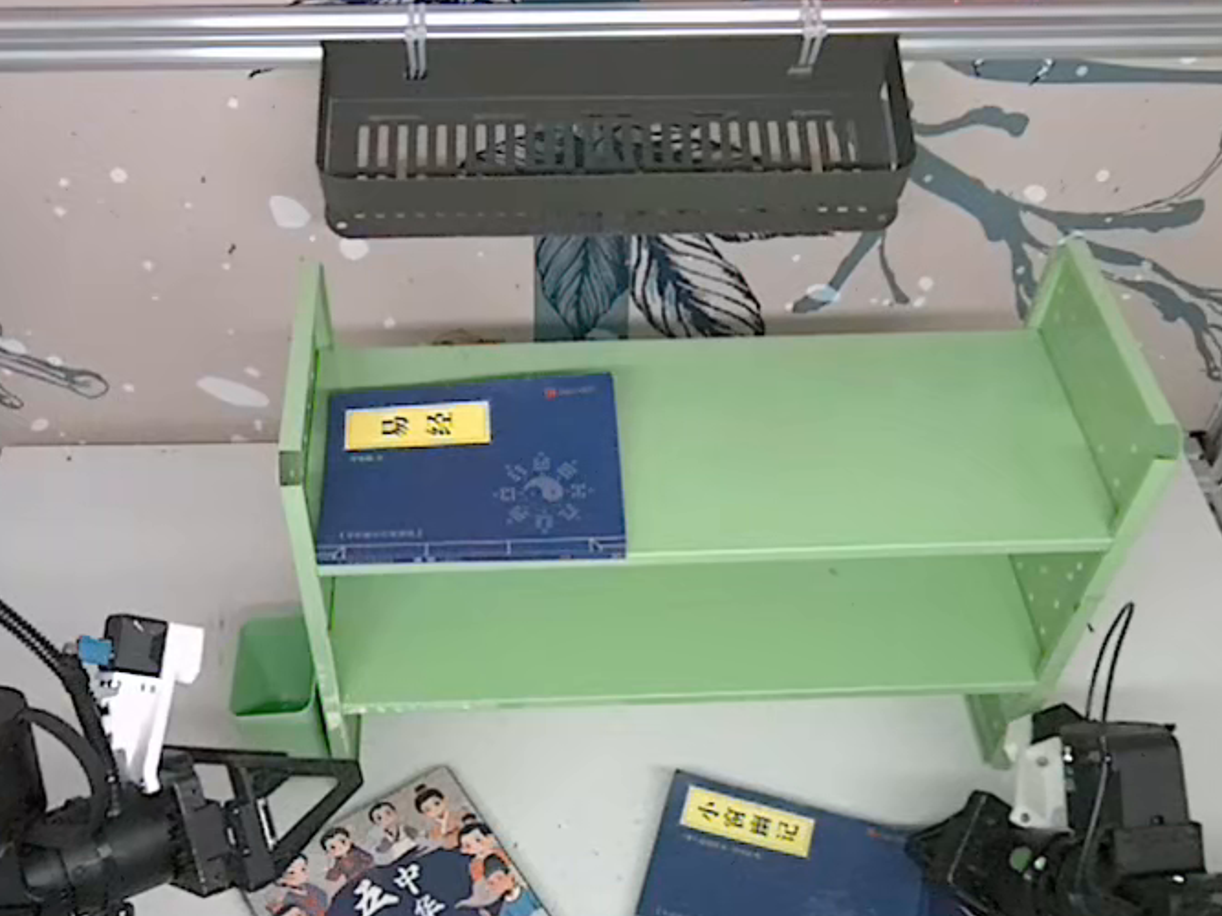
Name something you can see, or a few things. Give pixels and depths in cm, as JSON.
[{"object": "dark hanging perforated basket", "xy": [488, 134], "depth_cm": 107.7}]
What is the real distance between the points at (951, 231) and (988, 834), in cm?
52.6
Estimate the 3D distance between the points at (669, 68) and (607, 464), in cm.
31.5
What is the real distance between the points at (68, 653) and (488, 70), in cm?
52.1
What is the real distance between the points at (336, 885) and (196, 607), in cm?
28.4
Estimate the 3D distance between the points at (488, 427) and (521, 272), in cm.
33.9
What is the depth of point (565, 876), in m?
0.958
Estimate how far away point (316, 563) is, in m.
0.787
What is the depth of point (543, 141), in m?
1.067
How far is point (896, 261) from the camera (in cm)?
113.2
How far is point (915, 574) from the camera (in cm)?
97.7
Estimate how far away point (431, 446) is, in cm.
83.4
